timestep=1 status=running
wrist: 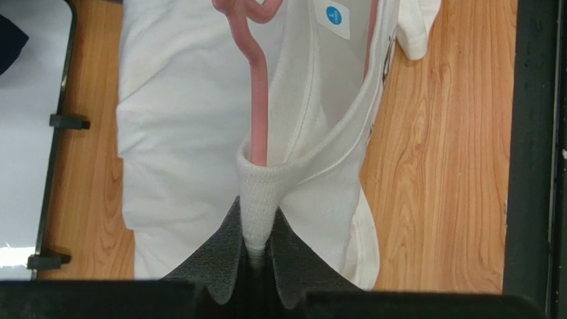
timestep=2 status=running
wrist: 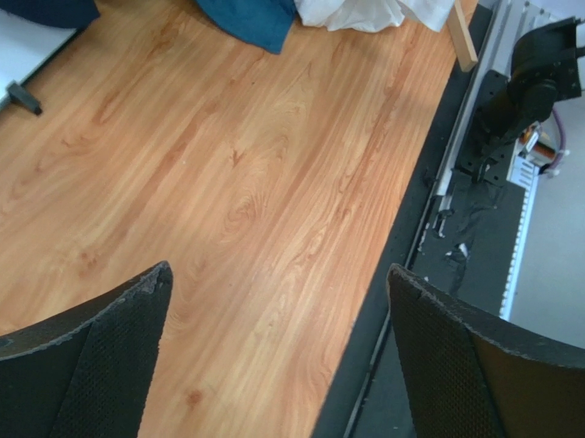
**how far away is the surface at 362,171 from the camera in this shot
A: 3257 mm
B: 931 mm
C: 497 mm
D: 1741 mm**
C

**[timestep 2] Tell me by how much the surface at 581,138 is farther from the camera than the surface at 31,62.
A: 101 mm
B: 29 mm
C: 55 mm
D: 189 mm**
D

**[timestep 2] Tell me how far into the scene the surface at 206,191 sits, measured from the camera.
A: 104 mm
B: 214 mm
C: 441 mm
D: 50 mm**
C

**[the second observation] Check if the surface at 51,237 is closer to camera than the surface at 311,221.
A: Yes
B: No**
A

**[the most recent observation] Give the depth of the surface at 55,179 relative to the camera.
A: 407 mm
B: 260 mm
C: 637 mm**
A

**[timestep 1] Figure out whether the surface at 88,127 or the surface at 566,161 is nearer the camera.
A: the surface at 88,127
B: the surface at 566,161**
B

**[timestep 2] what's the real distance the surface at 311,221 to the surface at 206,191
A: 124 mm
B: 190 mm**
A

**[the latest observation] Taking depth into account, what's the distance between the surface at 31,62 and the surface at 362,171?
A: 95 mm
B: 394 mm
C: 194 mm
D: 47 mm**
B

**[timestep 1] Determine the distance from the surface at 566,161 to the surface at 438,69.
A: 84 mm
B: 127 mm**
B

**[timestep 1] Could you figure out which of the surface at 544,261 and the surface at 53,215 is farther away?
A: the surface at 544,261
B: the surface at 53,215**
B

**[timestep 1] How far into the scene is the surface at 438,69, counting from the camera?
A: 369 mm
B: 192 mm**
A

